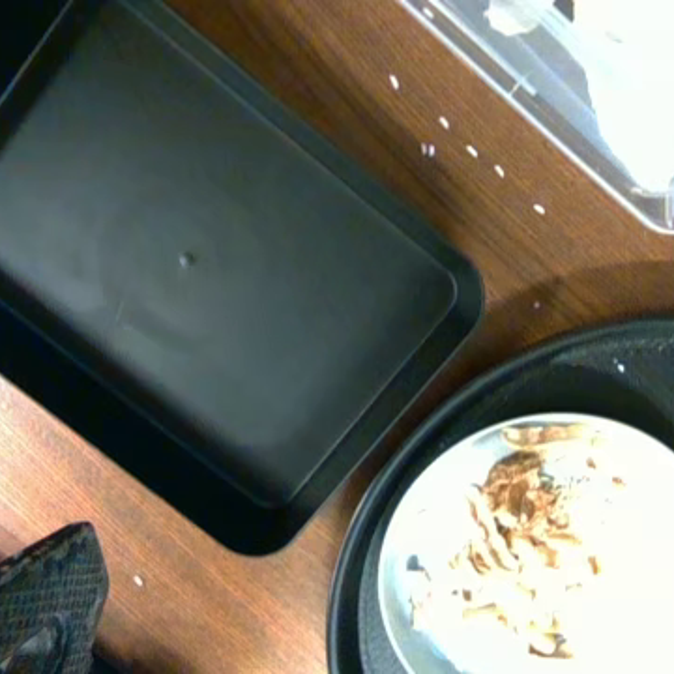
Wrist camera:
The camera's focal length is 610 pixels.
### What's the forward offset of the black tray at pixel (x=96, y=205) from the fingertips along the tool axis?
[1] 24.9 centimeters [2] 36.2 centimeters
1

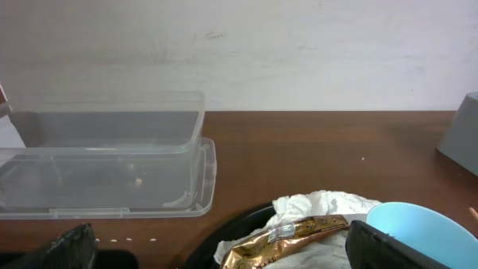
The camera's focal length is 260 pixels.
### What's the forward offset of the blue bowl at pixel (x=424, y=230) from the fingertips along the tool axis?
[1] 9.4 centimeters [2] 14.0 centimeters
1

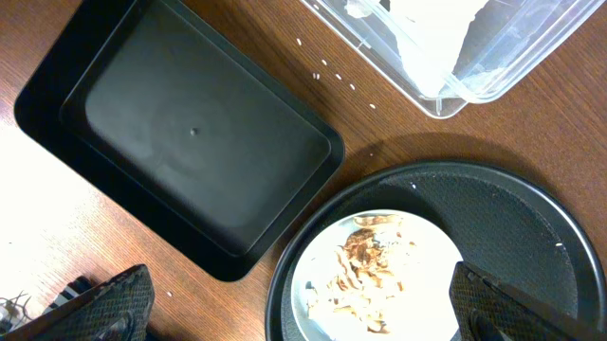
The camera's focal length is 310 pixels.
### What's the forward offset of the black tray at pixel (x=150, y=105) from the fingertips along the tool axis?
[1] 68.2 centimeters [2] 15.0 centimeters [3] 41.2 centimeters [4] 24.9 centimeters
4

